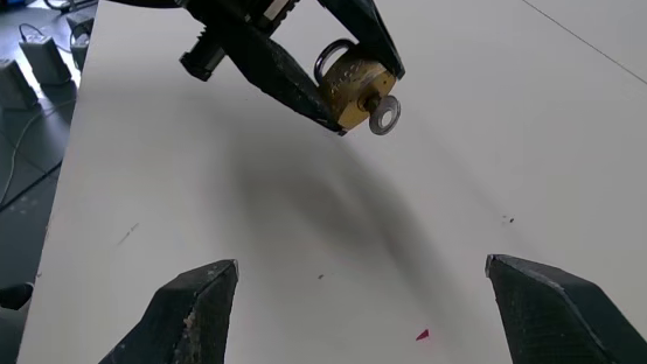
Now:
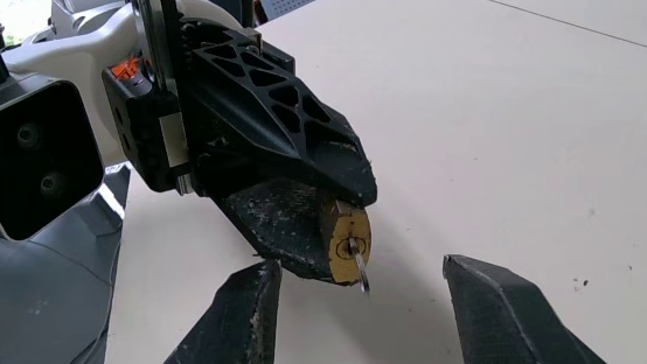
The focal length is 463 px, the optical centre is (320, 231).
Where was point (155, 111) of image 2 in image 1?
out of view
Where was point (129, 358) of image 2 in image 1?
[66, 205]
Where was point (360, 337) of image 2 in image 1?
[304, 225]
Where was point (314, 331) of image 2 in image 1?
[262, 213]
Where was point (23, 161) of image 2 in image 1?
out of view
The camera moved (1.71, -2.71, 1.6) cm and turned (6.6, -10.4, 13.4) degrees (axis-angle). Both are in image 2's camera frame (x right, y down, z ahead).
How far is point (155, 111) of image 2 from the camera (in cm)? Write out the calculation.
In image 1: out of view, so can't triangulate
Depth: about 14.1 cm
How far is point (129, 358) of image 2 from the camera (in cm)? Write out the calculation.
In image 1: (66, 205)
Lens distortion: small
Corrected for the turn = (66, 205) rotated by (-6.6, 10.4, -13.4) degrees = (171, 304)
Shift in y = 304 - 358 = -54 px
Pixels from centre = 304 - 231 = 73 px
Depth = (focal length * move down - pixels from centre * move ahead) / shift = (463 * (-2.71) - 73 * 1.6) / (-54) = (-1254.73 - 116.8) / (-54) = -1371.53 / (-54) = 25.4 cm
